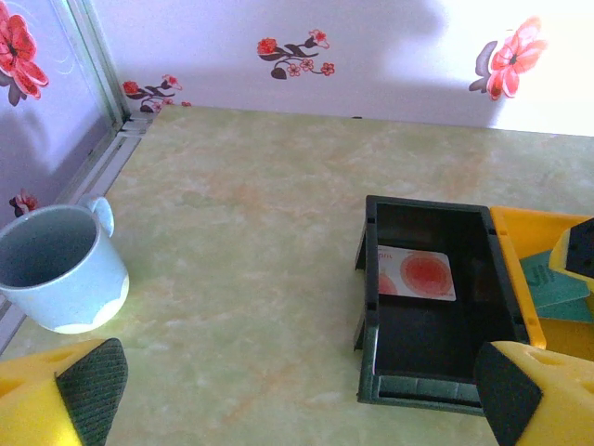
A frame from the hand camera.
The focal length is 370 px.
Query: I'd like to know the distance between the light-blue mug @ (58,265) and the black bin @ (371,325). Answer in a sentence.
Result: That's roughly 29.6 cm.
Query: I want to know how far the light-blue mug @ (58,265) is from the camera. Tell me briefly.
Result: 34.6 cm, roughly.
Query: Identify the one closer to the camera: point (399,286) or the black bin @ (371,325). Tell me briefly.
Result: The black bin @ (371,325), I think.
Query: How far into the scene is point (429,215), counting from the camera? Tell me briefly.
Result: Maybe 36.1 cm.
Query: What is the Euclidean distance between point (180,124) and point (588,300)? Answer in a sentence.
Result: My estimate is 56.9 cm.
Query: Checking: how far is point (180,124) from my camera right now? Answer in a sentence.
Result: The camera is 57.5 cm from point (180,124).
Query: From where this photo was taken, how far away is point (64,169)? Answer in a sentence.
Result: I'd estimate 53.3 cm.
